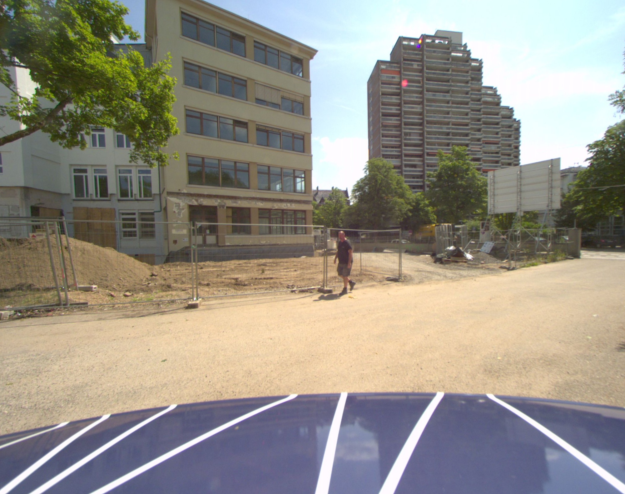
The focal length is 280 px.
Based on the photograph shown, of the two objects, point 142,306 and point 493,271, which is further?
point 493,271

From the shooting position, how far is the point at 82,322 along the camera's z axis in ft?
21.7

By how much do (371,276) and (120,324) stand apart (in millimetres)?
9180

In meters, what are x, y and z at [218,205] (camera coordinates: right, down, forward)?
(-7.92, -3.61, 25.92)

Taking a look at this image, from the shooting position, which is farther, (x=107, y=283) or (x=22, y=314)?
(x=107, y=283)

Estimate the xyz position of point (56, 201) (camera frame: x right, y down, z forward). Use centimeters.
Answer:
(-2279, -407, 2865)

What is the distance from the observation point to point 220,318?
6.64 meters

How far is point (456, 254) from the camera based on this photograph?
16.2 meters

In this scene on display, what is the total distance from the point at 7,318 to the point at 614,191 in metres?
44.1

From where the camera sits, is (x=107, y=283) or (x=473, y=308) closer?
(x=473, y=308)

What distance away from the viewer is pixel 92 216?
29.3 meters

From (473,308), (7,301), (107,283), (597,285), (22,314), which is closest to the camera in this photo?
(473,308)

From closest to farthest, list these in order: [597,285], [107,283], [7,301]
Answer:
[7,301], [597,285], [107,283]

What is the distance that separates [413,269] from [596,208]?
37.5 meters

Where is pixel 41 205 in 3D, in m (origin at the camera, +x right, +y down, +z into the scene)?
(-22.73, -3.49, 27.14)

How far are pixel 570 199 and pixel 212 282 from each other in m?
45.4

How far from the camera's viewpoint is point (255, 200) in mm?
27541

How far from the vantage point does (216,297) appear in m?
8.72

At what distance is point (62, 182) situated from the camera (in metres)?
29.0

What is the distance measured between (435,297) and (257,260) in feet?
54.5

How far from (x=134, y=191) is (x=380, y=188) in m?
27.9

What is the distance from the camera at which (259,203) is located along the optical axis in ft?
90.6

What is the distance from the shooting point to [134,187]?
2927cm
